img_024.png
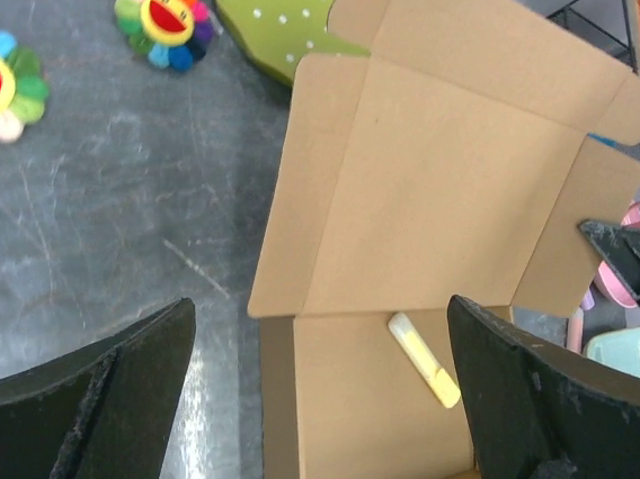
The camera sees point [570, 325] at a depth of 24.3 inches.
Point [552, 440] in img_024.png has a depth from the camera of 3.1 inches.
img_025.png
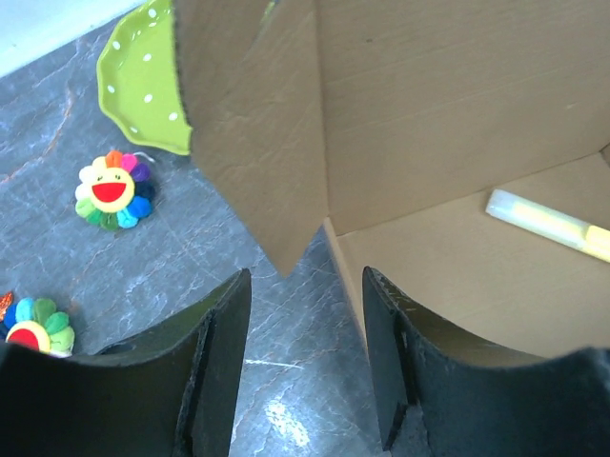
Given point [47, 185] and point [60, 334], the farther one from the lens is point [47, 185].
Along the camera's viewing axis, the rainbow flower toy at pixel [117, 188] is 12.6 inches out.
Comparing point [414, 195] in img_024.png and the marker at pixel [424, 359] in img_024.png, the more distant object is the marker at pixel [424, 359] in img_024.png.
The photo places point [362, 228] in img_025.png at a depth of 12.4 inches.
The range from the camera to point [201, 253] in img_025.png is 12.5 inches.
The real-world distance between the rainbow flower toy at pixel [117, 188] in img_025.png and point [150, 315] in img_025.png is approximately 4.4 inches.
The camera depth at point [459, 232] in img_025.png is 12.2 inches.
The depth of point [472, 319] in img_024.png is 4.7 inches.
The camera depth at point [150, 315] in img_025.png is 12.0 inches.
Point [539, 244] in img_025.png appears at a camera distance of 11.9 inches.
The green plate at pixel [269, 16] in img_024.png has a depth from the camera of 15.9 inches.
